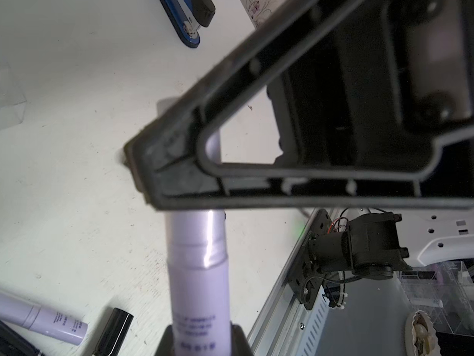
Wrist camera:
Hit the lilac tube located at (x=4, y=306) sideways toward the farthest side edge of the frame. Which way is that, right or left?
right
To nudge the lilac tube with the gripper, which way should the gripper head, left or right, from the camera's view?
left
